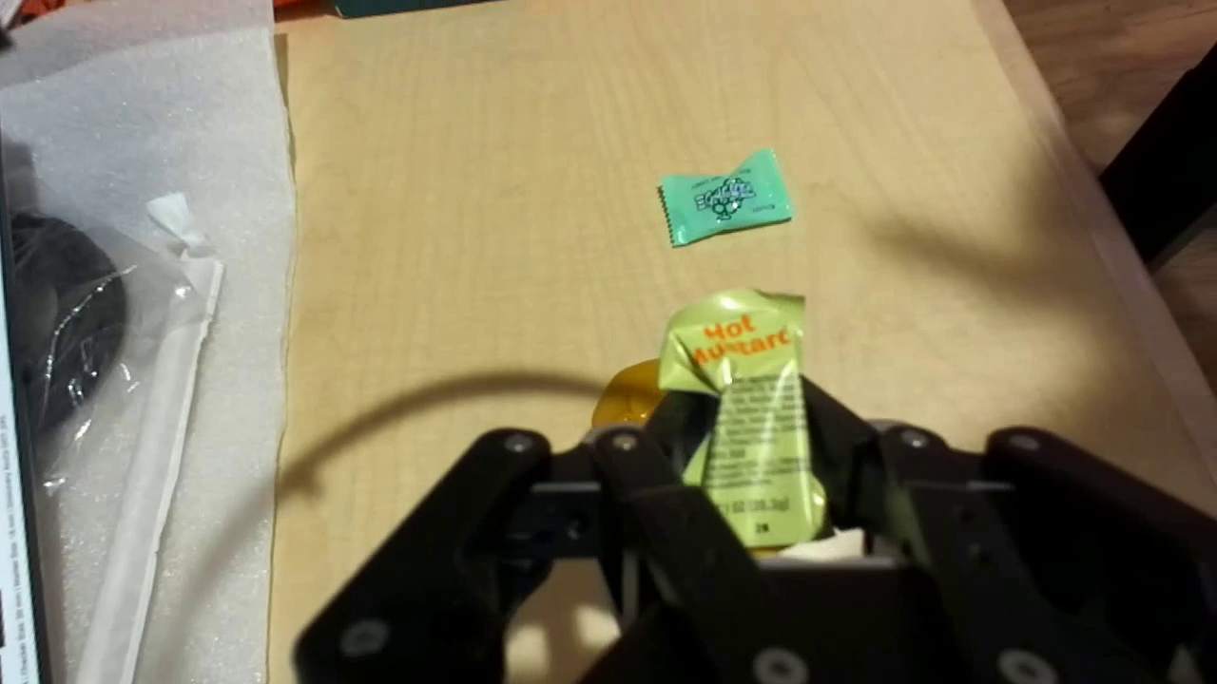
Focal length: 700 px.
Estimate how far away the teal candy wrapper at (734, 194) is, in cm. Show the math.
Physical span: about 5.8 cm
Endpoints: (664, 212), (785, 182)
Span in pixels = sqrt((785 - 664)^2 + (212 - 182)^2) = 125 px
Distance = focal length * physical span / span in pixels = 700 * 5.8 / 125 = 32.5 cm
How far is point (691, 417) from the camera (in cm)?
14.9
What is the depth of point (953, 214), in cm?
32.0
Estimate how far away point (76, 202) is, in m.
0.334
